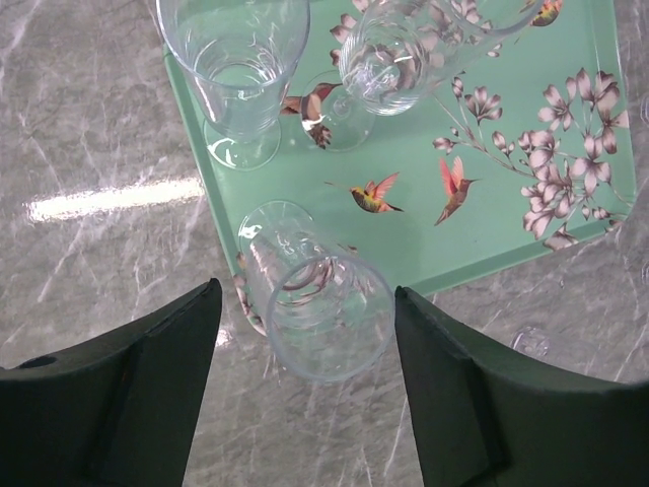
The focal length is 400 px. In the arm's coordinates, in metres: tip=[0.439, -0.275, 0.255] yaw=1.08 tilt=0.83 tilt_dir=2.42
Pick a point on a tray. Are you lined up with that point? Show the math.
Tray: at (523, 213)
Going straight down, the gripper lands at: (260, 247)
Error right in the picture ≈ 0.284 m
Error up in the picture ≈ 0.034 m
Picture right, in the arm's axes = (cos(yaw), sin(yaw)) = (cos(1.08), sin(1.08)) = (0.471, 0.882)
Picture up, in the arm's axes = (-sin(yaw), cos(yaw)) = (-0.882, 0.471)
Move = error right · picture right + error up · picture up = 0.284 · (0.471, 0.882) + 0.034 · (-0.882, 0.471) = (0.104, 0.267) m
Target = tip + move = (0.439, -0.275) + (0.104, 0.267) = (0.543, -0.008) m
Length of the move = √(0.104² + 0.267²) = 0.287 m
Lined up (within 0.02 m)? 0.287 ≥ 0.02, so no
